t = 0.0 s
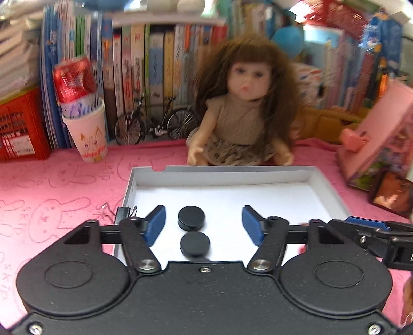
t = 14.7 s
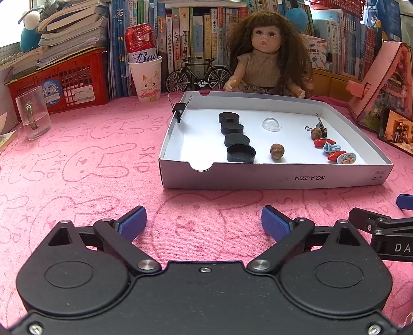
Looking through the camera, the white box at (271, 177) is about 0.175m away.
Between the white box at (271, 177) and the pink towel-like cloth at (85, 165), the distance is 0.226m.
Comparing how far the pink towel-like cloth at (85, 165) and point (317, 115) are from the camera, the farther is point (317, 115).
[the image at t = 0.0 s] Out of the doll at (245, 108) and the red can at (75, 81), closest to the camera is the red can.
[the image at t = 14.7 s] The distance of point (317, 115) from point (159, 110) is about 0.337m.
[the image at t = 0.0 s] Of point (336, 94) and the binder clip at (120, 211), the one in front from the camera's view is the binder clip at (120, 211).
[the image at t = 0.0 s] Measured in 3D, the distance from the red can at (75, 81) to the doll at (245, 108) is 0.265m.
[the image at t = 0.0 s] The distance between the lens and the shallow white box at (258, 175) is 0.289m.
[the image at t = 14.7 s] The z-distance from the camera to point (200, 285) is 0.050m.
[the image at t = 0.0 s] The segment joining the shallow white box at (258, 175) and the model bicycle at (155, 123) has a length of 0.219m.
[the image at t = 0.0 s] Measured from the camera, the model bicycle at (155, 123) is 0.367m away.
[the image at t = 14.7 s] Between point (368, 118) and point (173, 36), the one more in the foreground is point (368, 118).
